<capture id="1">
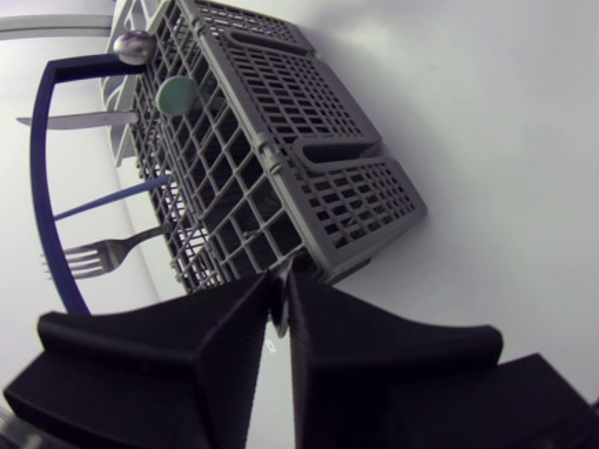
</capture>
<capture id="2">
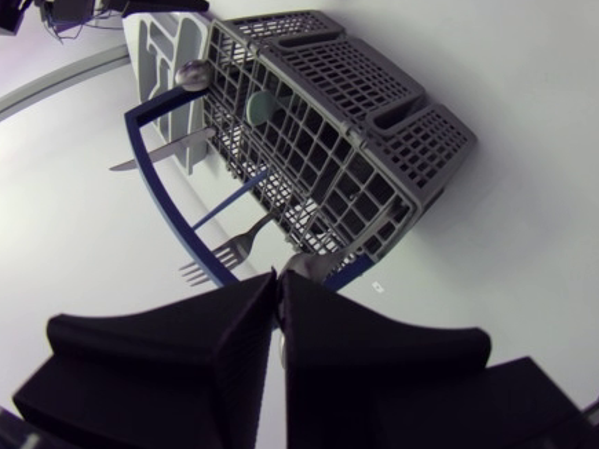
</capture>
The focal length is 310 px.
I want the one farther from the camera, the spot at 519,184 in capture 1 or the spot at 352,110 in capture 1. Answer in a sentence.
Checking the spot at 519,184 in capture 1 against the spot at 352,110 in capture 1, the farther from the camera turns out to be the spot at 352,110 in capture 1.
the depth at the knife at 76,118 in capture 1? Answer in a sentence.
The knife at 76,118 in capture 1 sits 198 millimeters from the camera.
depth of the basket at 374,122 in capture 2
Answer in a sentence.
The camera depth at the basket at 374,122 in capture 2 is 196 millimeters.
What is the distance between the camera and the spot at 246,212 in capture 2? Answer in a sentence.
The range from the camera to the spot at 246,212 in capture 2 is 657 millimeters.
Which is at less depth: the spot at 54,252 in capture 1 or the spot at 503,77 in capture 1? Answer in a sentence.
When the spot at 54,252 in capture 1 and the spot at 503,77 in capture 1 are compared by distance to the camera, the closer is the spot at 54,252 in capture 1.
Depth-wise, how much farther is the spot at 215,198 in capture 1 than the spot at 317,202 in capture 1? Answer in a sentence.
The distance from the camera to the spot at 215,198 in capture 1 minus the distance to the spot at 317,202 in capture 1 comes out to 24 millimeters.
